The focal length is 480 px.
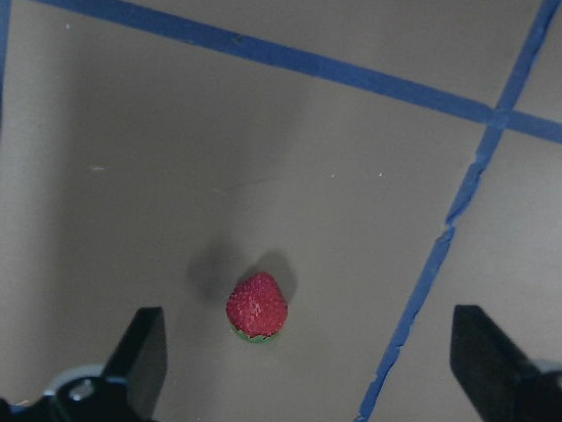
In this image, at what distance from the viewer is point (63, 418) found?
9.0 cm

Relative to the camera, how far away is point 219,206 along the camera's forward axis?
0.246m

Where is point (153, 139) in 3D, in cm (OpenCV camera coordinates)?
(-6.1, -3.4, 22.7)

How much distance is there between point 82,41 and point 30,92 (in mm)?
33

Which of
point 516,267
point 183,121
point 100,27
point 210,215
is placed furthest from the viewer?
point 516,267

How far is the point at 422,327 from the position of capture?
0.297 metres

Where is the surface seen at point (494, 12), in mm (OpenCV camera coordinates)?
(100, -93, 224)

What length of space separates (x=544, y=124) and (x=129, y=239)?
0.224 meters

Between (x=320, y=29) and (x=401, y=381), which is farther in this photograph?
(x=401, y=381)

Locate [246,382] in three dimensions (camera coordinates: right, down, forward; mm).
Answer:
(-21, 106, 296)

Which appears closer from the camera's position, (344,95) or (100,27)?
(100,27)

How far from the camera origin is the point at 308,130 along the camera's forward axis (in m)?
0.235

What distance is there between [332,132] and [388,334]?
134 mm

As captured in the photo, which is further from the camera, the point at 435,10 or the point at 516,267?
the point at 516,267

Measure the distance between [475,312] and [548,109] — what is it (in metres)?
0.161

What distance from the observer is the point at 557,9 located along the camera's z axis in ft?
0.747

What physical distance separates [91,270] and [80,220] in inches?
1.16

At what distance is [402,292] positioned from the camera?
283 millimetres

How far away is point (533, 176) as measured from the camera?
0.864 ft

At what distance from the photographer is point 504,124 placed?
0.247 metres

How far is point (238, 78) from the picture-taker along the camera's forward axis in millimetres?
221

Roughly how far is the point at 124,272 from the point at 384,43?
6.90 inches

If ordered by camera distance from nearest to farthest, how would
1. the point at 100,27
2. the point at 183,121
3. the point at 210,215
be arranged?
the point at 100,27 < the point at 183,121 < the point at 210,215
